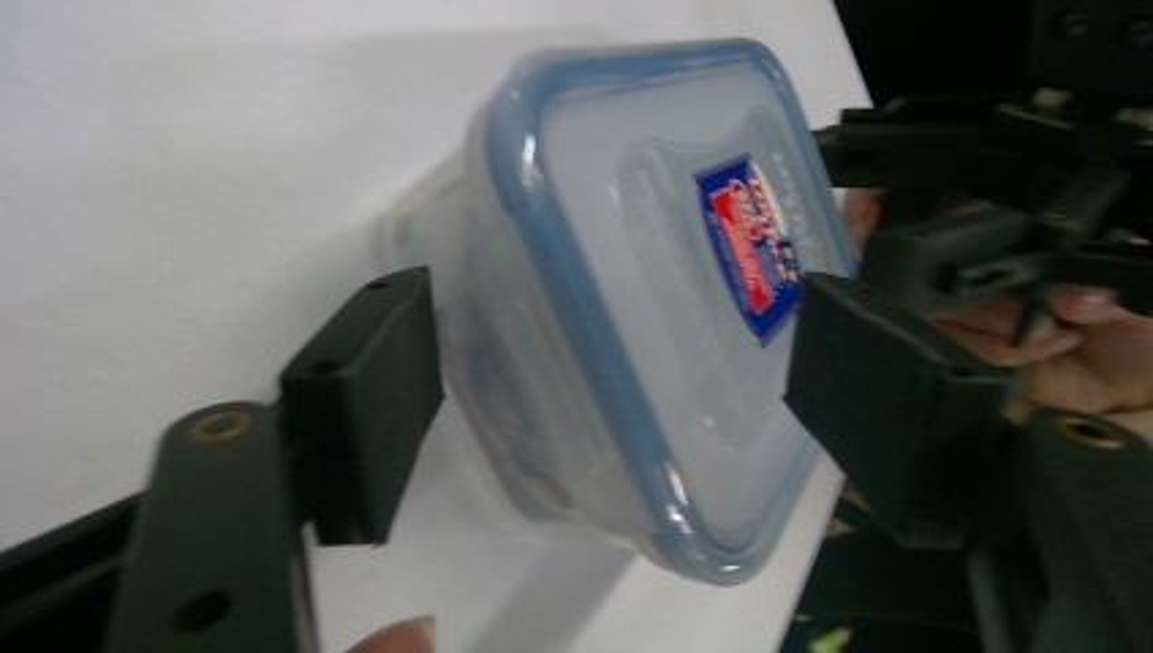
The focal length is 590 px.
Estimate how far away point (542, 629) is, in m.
0.13
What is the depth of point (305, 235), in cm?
10.8
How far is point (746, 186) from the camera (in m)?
0.12
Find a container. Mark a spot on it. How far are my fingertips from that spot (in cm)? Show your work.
Where the fingertips would meet: pixel (629, 337), depth ≈ 11.2 cm
Container: pixel (629, 224), depth ≈ 9.3 cm
Forward = object depth − fingertip depth = 9.3 − 11.2 = -1.9 cm
Right of the fingertips ≈ -0.2 cm
Down from the fingertips ≈ -1.8 cm
Straight-line distance = √(forward² + right² + down²) = √((-1.9)² + (-0.2)² + (-1.8)²) = 2.6 cm
